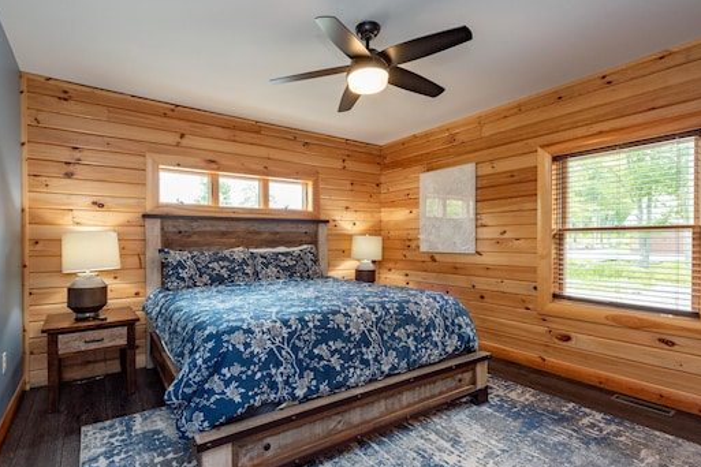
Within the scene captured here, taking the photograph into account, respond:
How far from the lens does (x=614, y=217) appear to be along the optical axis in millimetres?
3077

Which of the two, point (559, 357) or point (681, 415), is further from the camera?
point (559, 357)

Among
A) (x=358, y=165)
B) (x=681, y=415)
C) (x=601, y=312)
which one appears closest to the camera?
(x=681, y=415)

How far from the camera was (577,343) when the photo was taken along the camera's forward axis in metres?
3.17

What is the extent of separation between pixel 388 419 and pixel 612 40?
2907 millimetres

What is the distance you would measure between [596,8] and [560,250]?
1888 millimetres

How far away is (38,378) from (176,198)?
1.91 meters

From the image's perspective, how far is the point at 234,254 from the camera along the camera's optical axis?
11.1 ft

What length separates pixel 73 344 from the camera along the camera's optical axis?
239 centimetres

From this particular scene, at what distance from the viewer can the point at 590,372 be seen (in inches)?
121

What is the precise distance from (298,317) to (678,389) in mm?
2751

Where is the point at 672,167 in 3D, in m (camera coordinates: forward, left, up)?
(2.81, -2.30, 0.47)

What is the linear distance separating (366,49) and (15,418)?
320 centimetres

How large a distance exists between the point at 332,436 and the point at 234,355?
2.43 feet

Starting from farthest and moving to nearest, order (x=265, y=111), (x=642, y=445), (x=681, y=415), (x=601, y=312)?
(x=265, y=111) → (x=601, y=312) → (x=681, y=415) → (x=642, y=445)

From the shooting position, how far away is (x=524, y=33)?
2493 mm

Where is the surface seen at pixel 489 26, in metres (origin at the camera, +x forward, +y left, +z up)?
(2.40, -0.86, 1.30)

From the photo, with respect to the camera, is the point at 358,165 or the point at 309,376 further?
the point at 358,165

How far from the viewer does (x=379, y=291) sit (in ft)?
8.97

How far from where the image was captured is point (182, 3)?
6.66 ft

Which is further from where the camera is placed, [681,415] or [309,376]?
[681,415]

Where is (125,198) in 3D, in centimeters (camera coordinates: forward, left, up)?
(317, 209, 32)

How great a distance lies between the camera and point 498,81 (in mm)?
3207
